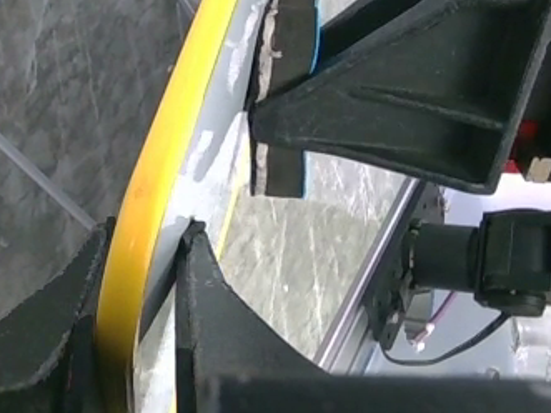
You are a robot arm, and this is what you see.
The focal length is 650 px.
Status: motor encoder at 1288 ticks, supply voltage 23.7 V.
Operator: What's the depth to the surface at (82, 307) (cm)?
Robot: 9.5 cm
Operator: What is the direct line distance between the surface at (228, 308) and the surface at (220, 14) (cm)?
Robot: 5.9 cm
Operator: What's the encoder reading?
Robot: 1288 ticks
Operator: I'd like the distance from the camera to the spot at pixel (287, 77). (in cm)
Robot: 21.5 cm
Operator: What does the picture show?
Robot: Black gripper parts surround a curved object with a yellow edge and a grey side, above a grey, marbled surface with other black equipment at the right.
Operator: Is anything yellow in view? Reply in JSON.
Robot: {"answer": "yes"}
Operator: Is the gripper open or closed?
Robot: The gripper looks open, with a gap between its black fingers.
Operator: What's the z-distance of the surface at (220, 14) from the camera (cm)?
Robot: 12.5 cm
